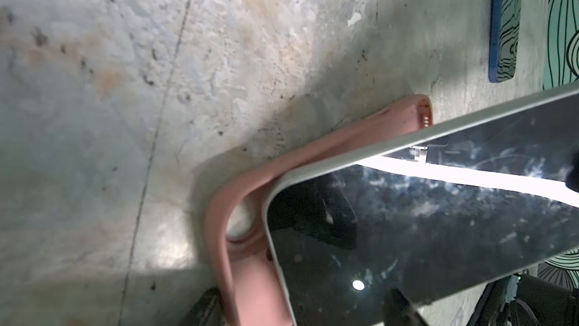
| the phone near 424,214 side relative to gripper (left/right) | right |
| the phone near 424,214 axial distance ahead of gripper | 2cm |
